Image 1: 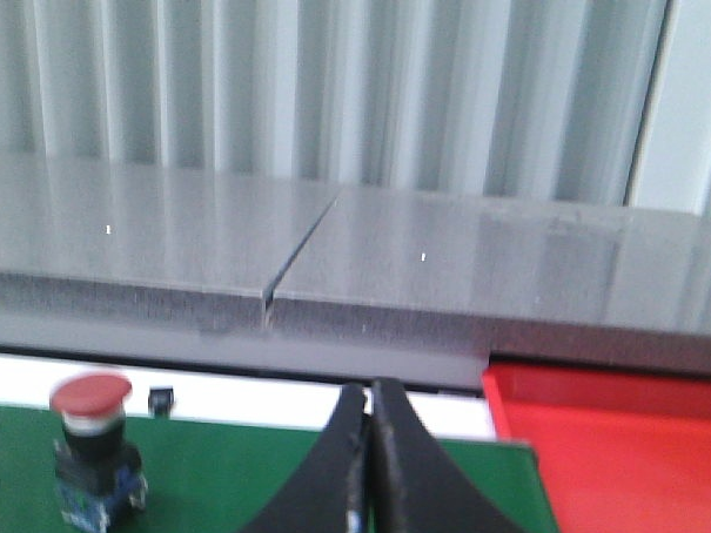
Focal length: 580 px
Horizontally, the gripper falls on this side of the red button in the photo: right
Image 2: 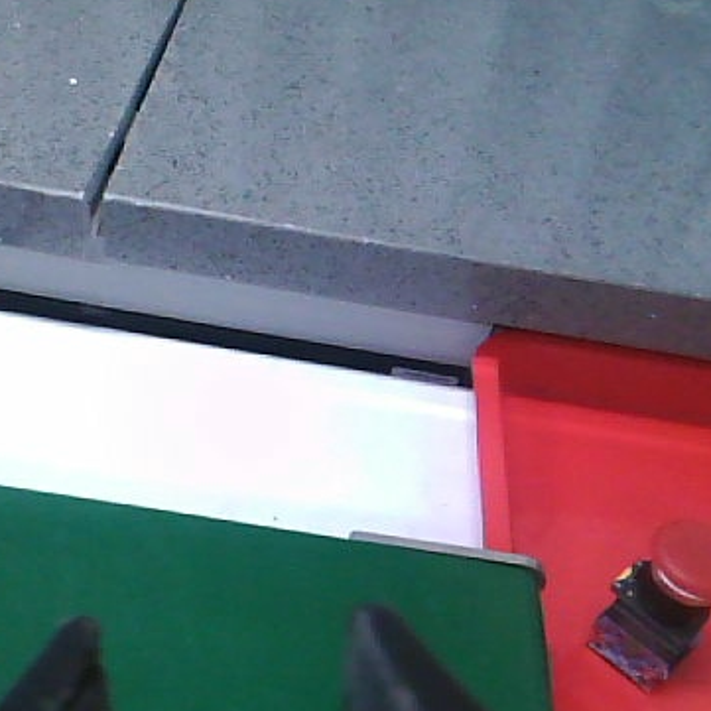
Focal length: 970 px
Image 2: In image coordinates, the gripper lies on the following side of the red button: left.
